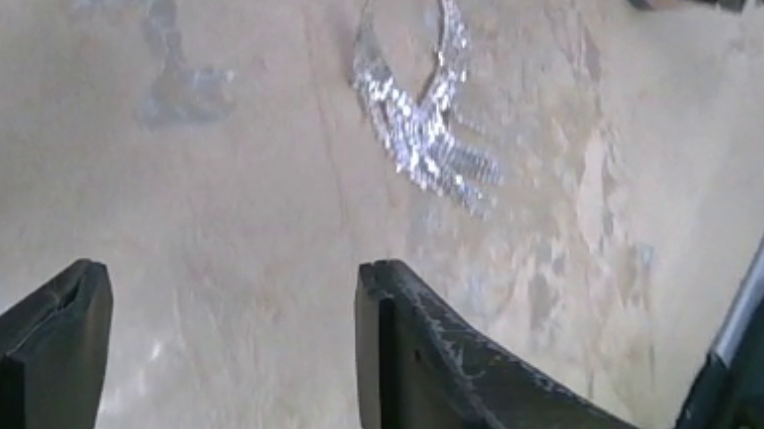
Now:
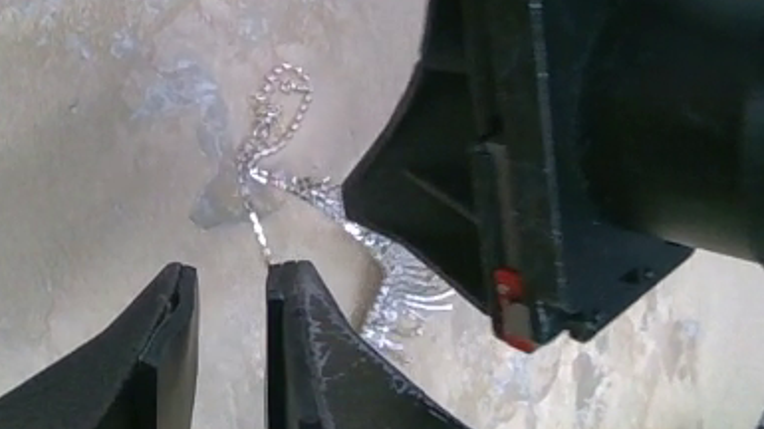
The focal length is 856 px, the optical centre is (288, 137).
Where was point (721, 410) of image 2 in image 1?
[672, 335]
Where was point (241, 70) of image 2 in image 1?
out of view
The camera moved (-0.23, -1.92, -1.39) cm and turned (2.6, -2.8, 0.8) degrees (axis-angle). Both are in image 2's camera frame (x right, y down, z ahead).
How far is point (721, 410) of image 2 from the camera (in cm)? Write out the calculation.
In image 1: (672, 335)
Lens distortion: small
Corrected for the turn = (672, 335) rotated by (-2.6, 2.8, -0.8) degrees = (731, 376)
Parallax in y = 376 - 410 = -34 px
Pixels from centre = 376 - 137 = 239 px
Depth = (focal length × move down - pixels from centre × move ahead) / parallax = (856 × (-1.92) - 239 × (-1.39)) / (-34) = (-1643.52 - (-332.21)) / (-34) = -1311.31 / (-34) = 38.6 cm
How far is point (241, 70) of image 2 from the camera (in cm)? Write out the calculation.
In image 1: out of view, so can't triangulate
Depth ≈ 28.5 cm
